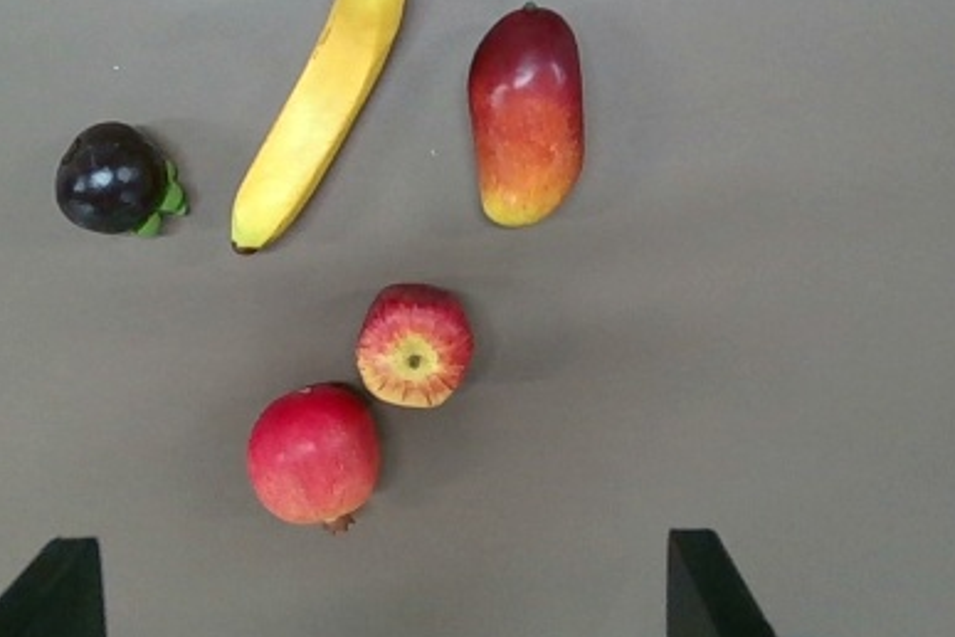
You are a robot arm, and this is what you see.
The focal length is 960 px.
Prompt: If the gripper were to line up with the banana at (341, 70), would it shift left or right?
Response: Left.

Prompt: how should u move the fingers to reach the dark-red-and-yellow mango-like fruit at (524, 82) (side, height, depth)
Response: Right by 4.8 centimeters, then up by 9.0 centimeters, then forward by 35.2 centimeters.

Prompt: how far do the fingers have to go forward to get to the apple at (413, 344)
Response: 36.1 centimeters.

Prompt: how much further does the gripper need to advance to be level with the banana at (341, 70)
Response: 37.5 centimeters.

Prompt: Is the arm lined up on the apple at (413, 344), give or take 2 centimeters?
Response: No.

